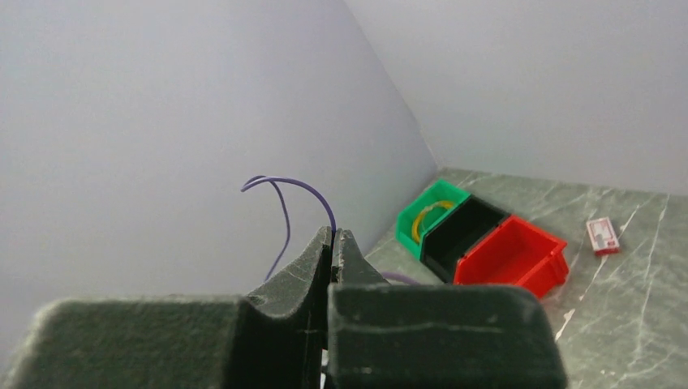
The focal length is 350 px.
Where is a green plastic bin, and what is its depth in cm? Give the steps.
Position in the image: (443, 190)
Edge pixels: (402, 244), (451, 184)
Size in pixels = sqrt((451 - 402)^2 + (244 - 184)^2) = 77 px
Physical size ≈ 18.4 cm
Distance from the camera = focal length * physical size / size in pixels = 350 * 18.4 / 77 = 83.6 cm
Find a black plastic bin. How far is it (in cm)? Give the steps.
Position in the image: (476, 216)
Edge pixels: (430, 269), (486, 202)
Size in pixels = sqrt((486 - 430)^2 + (269 - 202)^2) = 87 px
Physical size ≈ 18.3 cm
Distance from the camera = focal length * physical size / size in pixels = 350 * 18.3 / 87 = 73.6 cm
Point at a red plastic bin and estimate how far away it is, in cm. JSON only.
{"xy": [517, 257], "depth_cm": 67.7}
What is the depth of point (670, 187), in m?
0.59
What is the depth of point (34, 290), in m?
0.61
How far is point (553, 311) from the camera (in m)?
0.57
